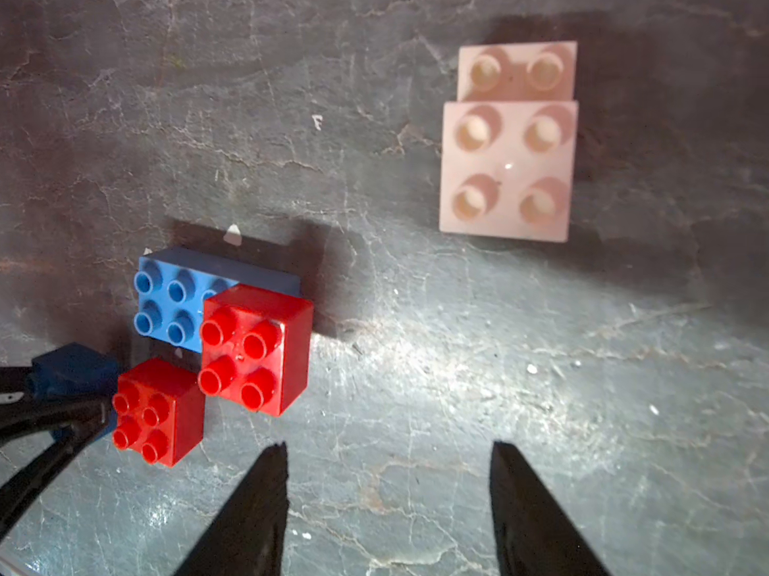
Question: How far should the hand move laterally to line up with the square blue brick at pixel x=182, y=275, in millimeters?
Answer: left: 80 millimeters

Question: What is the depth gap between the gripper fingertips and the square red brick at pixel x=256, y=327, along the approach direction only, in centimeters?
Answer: approx. 4.9 centimeters

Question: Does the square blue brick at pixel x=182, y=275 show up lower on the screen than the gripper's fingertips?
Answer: no

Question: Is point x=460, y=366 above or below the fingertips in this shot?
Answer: above

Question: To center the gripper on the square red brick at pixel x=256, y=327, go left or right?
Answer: left

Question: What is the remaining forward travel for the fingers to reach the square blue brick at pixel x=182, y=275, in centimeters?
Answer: approx. 8.3 centimeters

